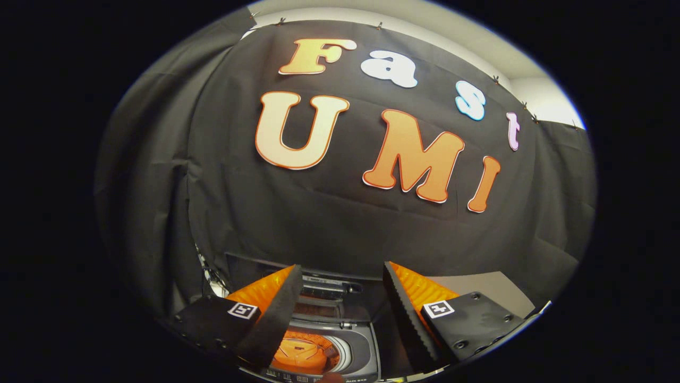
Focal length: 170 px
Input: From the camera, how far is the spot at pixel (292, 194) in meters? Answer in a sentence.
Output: The distance from the camera to the spot at pixel (292, 194) is 0.593 meters.
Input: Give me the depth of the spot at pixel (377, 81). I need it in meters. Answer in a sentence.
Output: The estimated depth of the spot at pixel (377, 81) from the camera is 0.502 meters.
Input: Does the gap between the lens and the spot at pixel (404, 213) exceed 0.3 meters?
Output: Yes.
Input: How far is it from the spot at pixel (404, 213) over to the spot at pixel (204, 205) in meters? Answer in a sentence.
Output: A straight line from the spot at pixel (404, 213) to the spot at pixel (204, 205) would be 0.835 meters long.
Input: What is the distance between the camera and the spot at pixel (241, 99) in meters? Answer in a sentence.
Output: The spot at pixel (241, 99) appears at a camera distance of 0.485 meters.
